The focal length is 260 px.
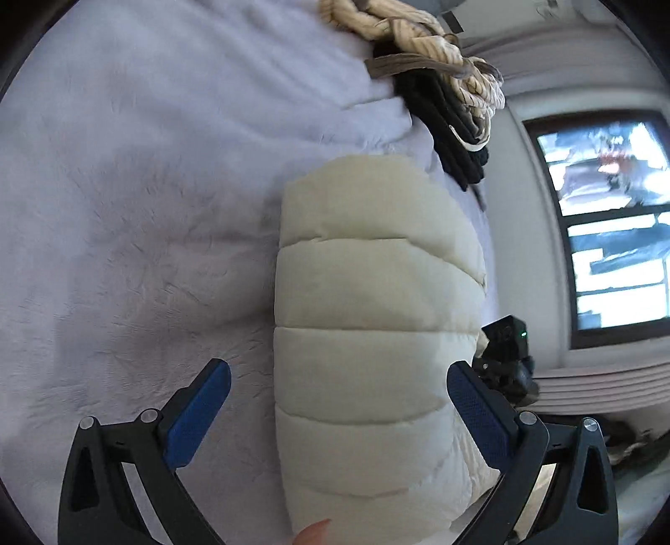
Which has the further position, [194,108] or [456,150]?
[456,150]

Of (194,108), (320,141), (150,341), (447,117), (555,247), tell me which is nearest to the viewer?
(150,341)

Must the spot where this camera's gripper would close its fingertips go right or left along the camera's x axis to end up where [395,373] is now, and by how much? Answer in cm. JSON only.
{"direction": "right", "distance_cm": 3.1}

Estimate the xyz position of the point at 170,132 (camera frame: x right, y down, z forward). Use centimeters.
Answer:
(-12.1, -11.0, 13.6)

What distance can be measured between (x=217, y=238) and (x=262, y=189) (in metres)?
0.057

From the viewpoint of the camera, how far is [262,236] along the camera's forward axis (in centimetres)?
19.5

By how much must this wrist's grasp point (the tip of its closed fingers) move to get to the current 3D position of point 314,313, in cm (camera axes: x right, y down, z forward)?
(-1.1, -1.8, 0.6)

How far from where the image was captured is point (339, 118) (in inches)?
10.77

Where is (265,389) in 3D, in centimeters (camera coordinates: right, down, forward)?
(-5.2, 7.9, 17.6)

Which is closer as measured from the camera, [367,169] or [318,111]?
[367,169]

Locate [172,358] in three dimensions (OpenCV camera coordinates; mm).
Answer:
(-102, 47, 132)

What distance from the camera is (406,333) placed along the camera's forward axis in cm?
13.1

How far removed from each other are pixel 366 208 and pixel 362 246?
2.3 cm

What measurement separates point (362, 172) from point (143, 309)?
0.158m

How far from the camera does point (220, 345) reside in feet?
0.533

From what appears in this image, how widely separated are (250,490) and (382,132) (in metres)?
0.450

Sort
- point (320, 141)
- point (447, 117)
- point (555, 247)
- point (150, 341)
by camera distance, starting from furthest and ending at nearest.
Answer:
point (555, 247) > point (447, 117) > point (320, 141) > point (150, 341)

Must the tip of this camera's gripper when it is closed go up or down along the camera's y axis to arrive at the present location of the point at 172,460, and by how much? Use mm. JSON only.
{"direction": "down", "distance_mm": 18}

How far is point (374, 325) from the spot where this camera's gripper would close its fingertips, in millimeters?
24

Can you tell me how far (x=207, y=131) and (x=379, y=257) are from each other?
0.539 feet

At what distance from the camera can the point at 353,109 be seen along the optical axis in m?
0.296

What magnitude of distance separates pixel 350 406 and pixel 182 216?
0.518 ft

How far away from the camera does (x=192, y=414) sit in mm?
71

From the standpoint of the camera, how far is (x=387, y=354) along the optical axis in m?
0.128

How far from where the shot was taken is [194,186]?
15.3 cm

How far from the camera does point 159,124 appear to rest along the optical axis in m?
0.129

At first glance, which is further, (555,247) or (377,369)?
(555,247)
